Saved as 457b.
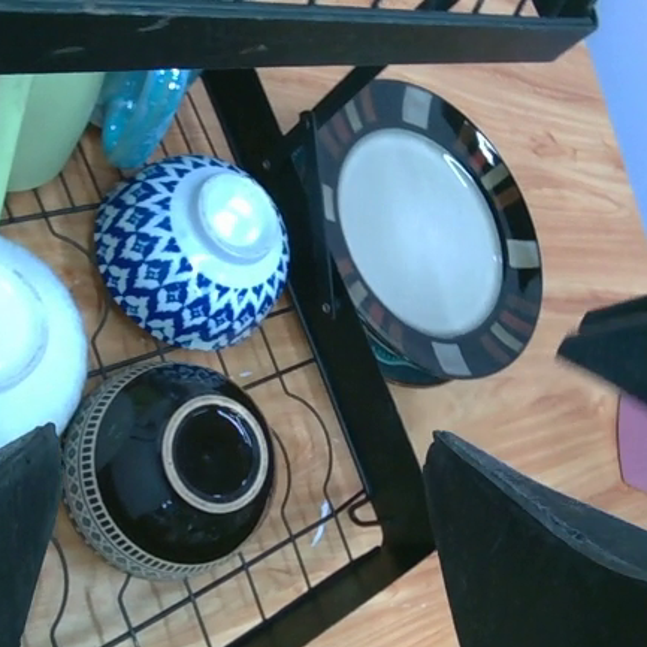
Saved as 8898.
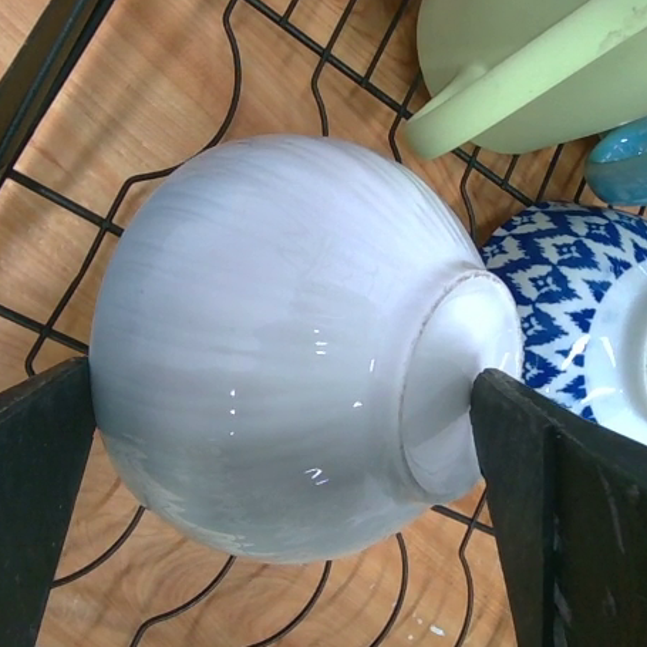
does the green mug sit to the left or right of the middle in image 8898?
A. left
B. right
B.
